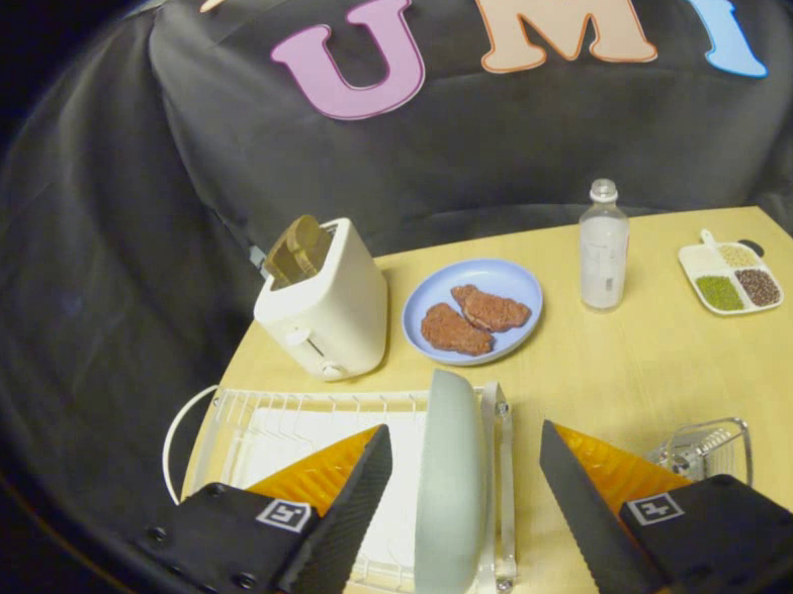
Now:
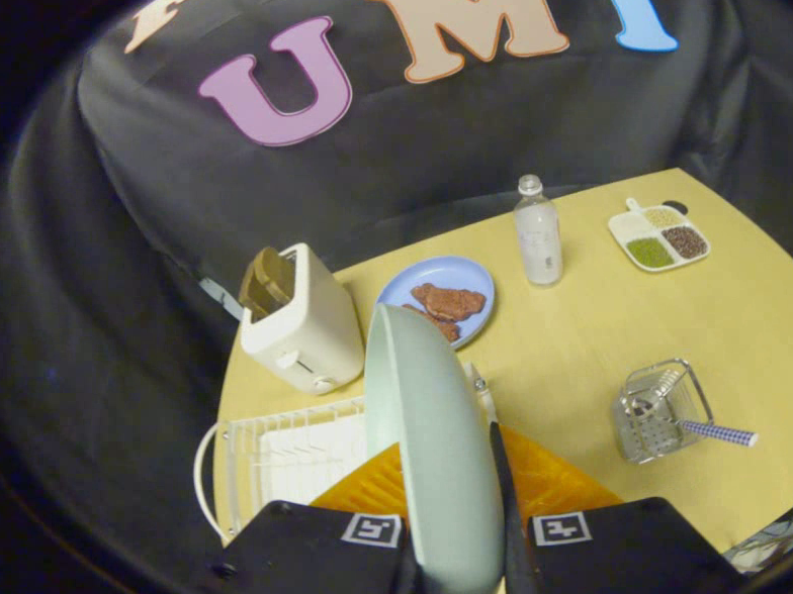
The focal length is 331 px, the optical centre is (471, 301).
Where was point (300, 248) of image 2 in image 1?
[342, 223]
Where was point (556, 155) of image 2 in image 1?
[632, 171]
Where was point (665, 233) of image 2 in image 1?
[738, 274]
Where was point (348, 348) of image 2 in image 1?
[369, 337]
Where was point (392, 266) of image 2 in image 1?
[438, 260]
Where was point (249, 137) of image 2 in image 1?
[315, 107]
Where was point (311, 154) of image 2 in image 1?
[374, 132]
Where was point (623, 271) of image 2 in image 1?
[687, 308]
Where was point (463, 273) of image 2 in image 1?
[512, 280]
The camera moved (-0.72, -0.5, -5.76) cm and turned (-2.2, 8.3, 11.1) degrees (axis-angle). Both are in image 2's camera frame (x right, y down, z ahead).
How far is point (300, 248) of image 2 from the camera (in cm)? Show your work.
Same point in image 1: (342, 223)
Lens distortion: too large to triangulate
Depth by eye ≈ 47.9 cm
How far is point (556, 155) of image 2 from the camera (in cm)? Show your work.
Same point in image 1: (632, 171)
Lens distortion: too large to triangulate
Depth by eye ≈ 65.4 cm
